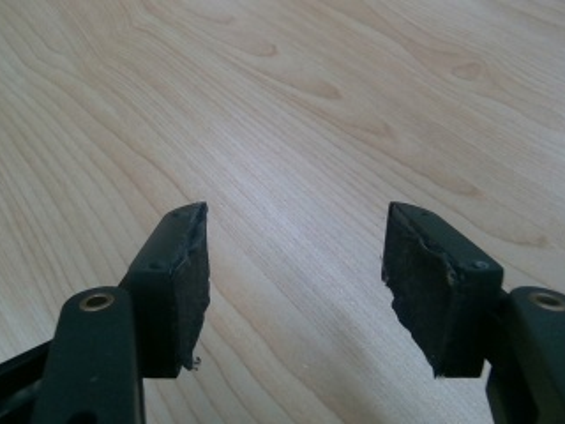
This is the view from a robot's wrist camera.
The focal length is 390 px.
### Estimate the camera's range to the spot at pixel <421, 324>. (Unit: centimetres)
8.5

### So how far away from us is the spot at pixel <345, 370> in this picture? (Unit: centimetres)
14.7

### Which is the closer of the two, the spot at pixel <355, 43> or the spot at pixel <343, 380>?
spot at pixel <343, 380>

